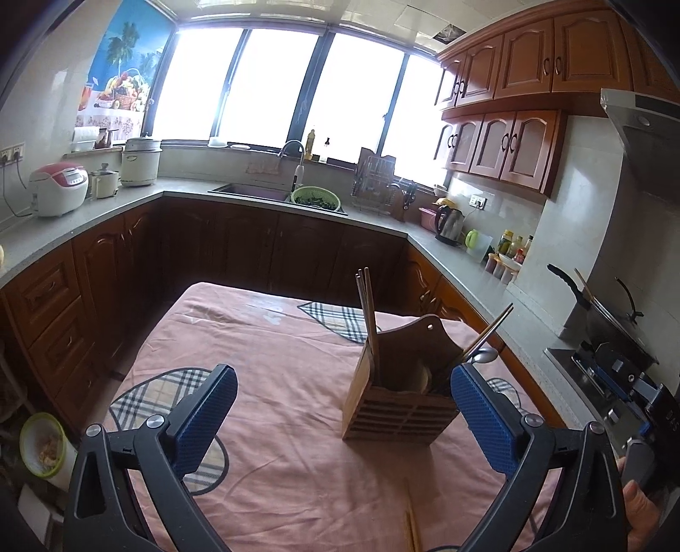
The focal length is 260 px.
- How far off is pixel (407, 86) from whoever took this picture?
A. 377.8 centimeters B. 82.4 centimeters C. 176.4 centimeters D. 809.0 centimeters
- C
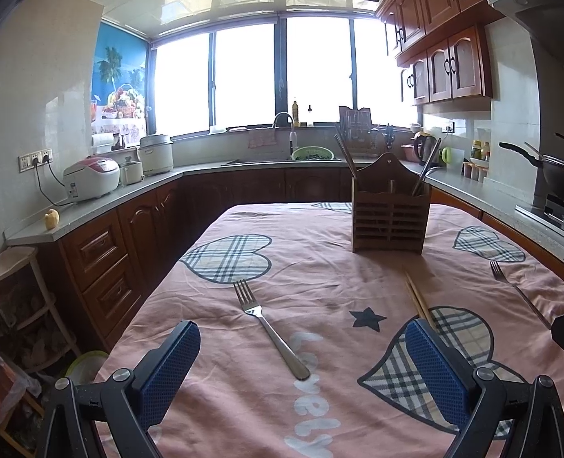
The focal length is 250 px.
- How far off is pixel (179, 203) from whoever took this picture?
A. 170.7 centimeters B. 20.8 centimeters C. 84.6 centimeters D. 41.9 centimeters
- A
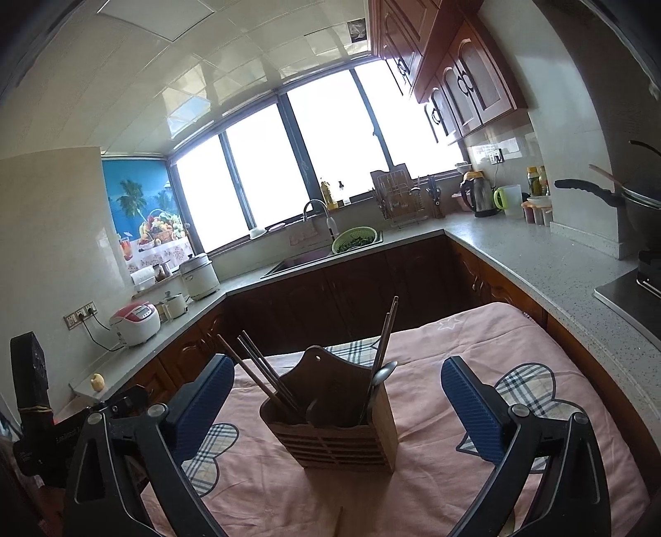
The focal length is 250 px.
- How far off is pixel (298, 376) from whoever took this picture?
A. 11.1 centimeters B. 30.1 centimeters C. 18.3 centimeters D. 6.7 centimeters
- B
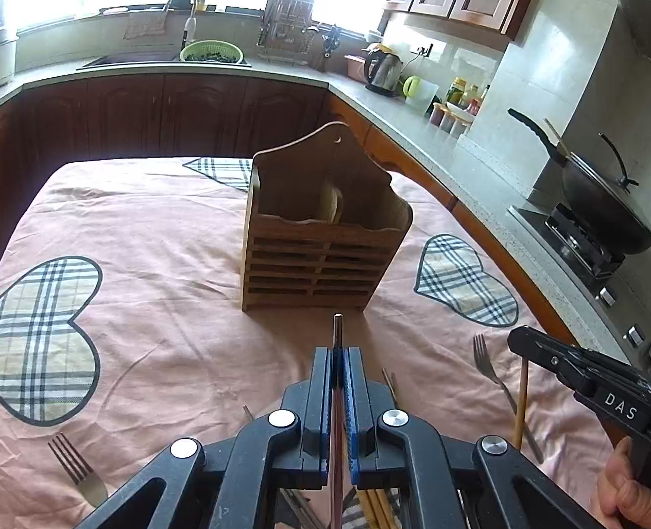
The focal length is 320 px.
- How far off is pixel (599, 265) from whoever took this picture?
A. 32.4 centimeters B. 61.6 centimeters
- B
